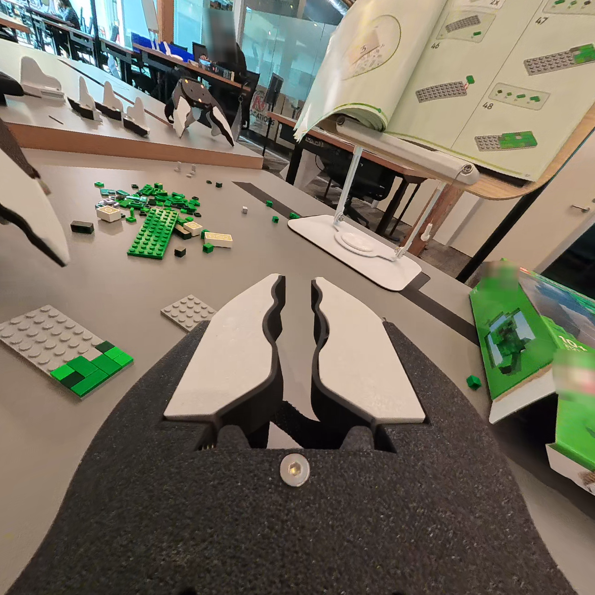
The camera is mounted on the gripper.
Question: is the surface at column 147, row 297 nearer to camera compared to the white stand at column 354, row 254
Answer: Yes.

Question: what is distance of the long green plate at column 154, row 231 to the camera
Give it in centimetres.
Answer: Approx. 28.4 centimetres.

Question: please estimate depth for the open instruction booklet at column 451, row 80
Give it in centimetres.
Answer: Approx. 30.3 centimetres.

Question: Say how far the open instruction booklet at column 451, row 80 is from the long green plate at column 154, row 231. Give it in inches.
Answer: Approx. 15.6 inches.

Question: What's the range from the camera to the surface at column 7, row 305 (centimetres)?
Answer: Approx. 17.3 centimetres.

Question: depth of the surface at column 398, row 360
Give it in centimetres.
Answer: Approx. 7.9 centimetres.

